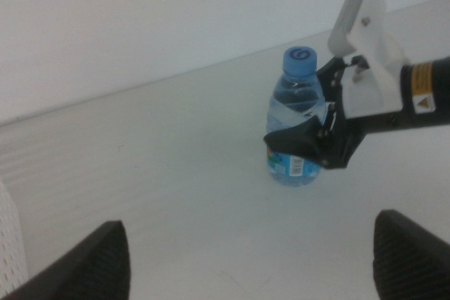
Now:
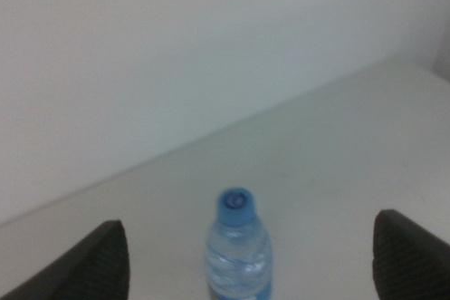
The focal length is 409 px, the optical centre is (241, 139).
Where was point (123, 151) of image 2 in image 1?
[197, 45]
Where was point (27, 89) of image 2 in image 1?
out of view
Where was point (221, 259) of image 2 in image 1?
[285, 104]
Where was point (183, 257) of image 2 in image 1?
[244, 134]
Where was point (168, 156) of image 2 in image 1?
[234, 60]
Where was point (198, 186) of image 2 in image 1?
[260, 84]
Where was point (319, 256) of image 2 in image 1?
[367, 142]
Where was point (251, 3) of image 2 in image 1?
out of view
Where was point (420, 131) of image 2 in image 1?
out of view
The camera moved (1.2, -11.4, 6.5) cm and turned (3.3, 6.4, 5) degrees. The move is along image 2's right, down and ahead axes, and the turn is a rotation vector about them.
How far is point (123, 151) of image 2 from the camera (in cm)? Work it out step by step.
In image 1: (197, 45)
Lens distortion: small
Without the rotation = (197, 45) rotated by (-3.3, -6.4, -5) degrees = (144, 74)
Disparity in y = 74 - 151 = -77 px
Pixels from centre = 74 - 139 = -65 px
Depth = (focal length × move down - pixels from centre × move ahead) / disparity = (409 × (-11.4) - (-65) × 6.5) / (-77) = (-4662.6 - (-422.5)) / (-77) = -4240.1 / (-77) = 55.1 cm
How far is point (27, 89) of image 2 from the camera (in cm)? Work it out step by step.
In image 1: out of view, so can't triangulate
Estimated depth ≈ 44.4 cm
